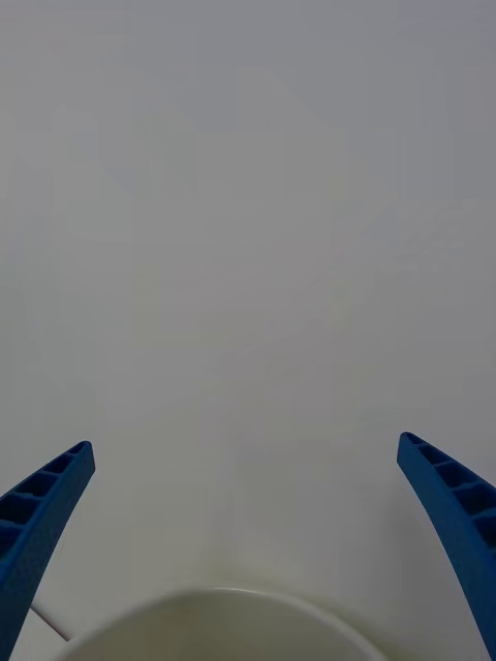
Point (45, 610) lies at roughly 30.5 cm from the camera.
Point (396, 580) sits 20.1 cm from the camera.
